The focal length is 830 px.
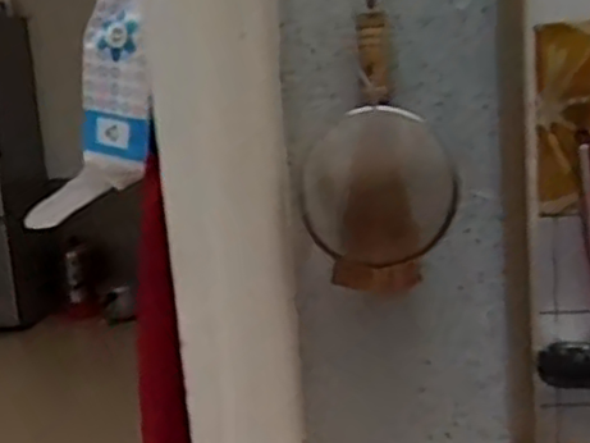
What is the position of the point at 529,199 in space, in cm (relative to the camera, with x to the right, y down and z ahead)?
(20.7, -2.0, 73.0)

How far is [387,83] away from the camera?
69.3cm

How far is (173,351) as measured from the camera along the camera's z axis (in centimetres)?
83.0

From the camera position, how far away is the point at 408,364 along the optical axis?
0.78m

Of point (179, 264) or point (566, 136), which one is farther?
point (179, 264)

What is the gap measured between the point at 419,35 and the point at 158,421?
476 millimetres

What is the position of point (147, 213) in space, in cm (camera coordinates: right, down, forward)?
(-14.7, -0.8, 84.0)

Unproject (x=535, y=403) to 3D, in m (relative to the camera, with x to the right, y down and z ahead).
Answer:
(0.221, 0.168, 0.758)

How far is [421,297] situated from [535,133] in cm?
17.7

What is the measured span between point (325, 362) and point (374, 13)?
0.32 meters

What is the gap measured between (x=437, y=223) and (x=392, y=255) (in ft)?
0.19

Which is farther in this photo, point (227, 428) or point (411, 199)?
point (227, 428)

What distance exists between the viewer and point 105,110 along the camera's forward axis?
88.5 cm

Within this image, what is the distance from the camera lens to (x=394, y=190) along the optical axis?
2.301ft

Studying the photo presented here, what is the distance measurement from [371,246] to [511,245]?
12.5 centimetres

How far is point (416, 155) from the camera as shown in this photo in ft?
2.22

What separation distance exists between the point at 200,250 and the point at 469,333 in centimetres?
25.7

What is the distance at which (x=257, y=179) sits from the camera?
70.7 cm

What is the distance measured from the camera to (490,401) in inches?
30.30

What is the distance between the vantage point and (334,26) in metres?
0.71

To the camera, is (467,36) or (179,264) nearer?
(467,36)
